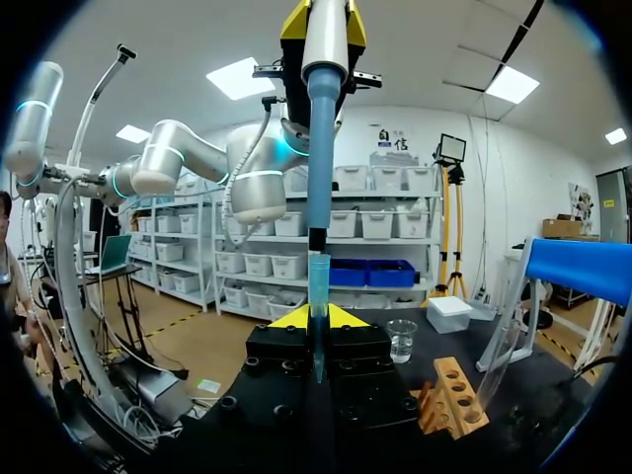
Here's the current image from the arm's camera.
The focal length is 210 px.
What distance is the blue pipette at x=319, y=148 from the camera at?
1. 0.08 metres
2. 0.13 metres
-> 1
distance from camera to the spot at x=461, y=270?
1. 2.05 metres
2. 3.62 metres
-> 1
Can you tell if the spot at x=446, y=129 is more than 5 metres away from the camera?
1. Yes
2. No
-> 2
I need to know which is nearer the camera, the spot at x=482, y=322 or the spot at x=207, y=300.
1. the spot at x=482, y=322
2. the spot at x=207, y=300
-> 1
